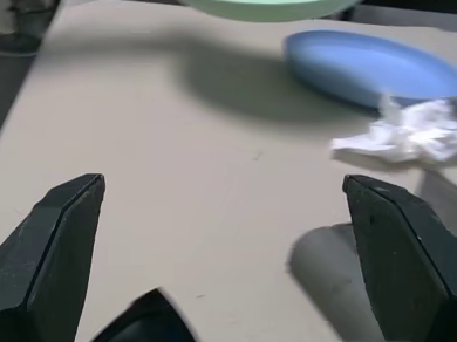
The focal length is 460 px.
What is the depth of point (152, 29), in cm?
55.3
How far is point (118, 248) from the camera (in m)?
0.240
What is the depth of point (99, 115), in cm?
35.8
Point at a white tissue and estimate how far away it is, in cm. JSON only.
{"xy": [423, 131], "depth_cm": 36.1}
